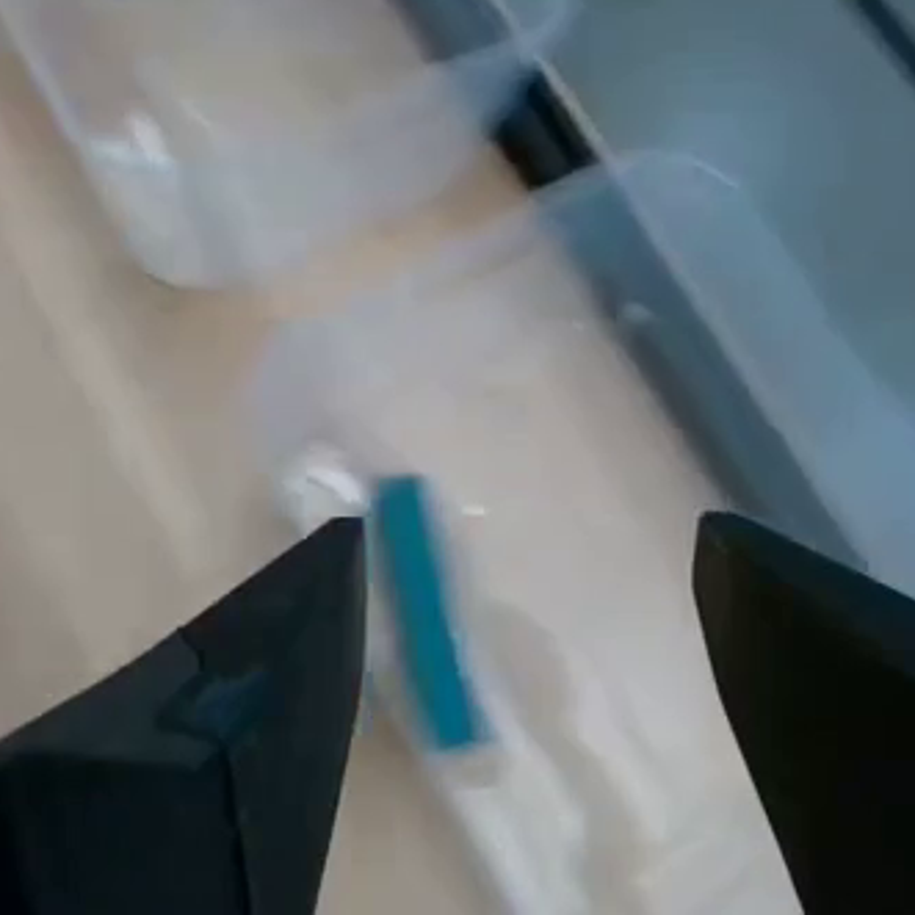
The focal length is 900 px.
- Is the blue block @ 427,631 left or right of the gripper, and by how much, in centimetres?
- Should be 1.5 centimetres left.
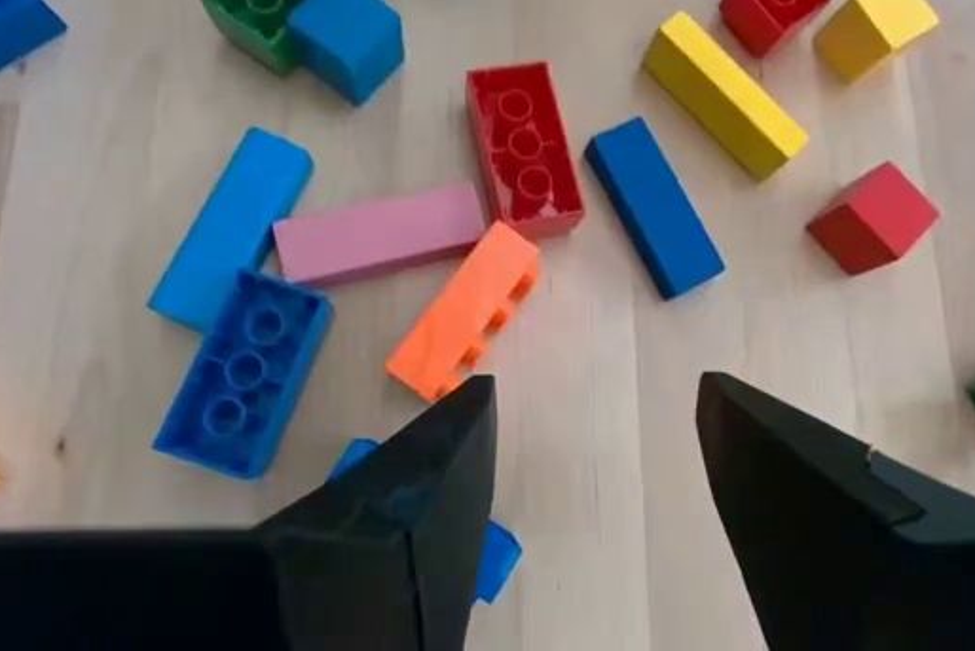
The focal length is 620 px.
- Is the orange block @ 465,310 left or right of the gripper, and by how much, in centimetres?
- Should be 3.3 centimetres left.
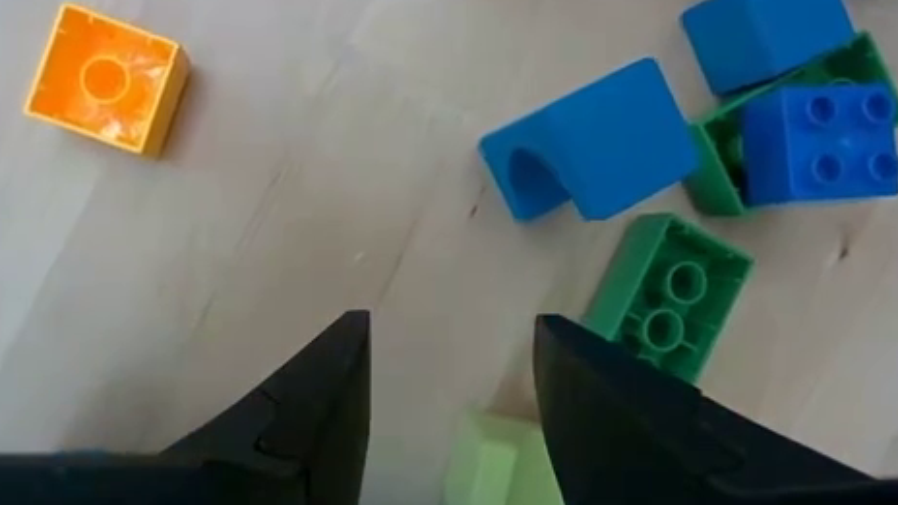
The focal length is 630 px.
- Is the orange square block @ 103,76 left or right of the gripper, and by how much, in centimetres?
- Should be 8.5 centimetres left.
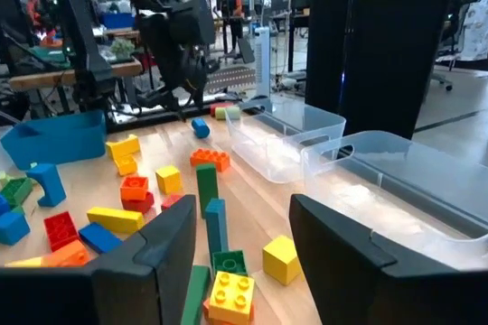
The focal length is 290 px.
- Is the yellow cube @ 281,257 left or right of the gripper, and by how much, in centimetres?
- Should be 5.3 centimetres right.
